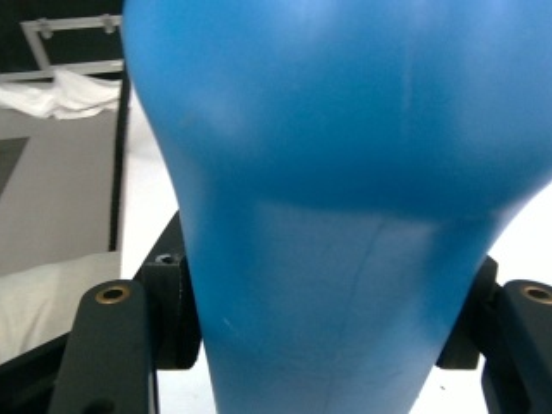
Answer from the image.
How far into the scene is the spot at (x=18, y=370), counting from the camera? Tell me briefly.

Relative to the camera, the spot at (x=18, y=370) sits at a depth of 6.2 centimetres.

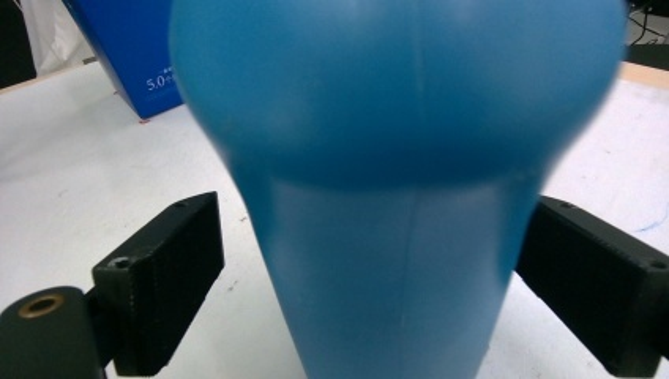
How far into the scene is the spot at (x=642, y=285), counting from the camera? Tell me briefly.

Relative to the camera, the spot at (x=642, y=285) sits at a depth of 6.3 centimetres.

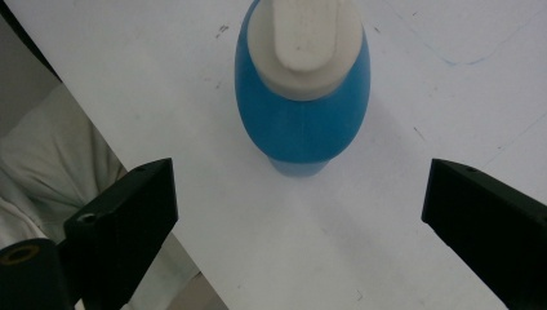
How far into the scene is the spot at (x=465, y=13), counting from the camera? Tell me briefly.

Relative to the camera, the spot at (x=465, y=13) sits at a depth of 26.3 centimetres.

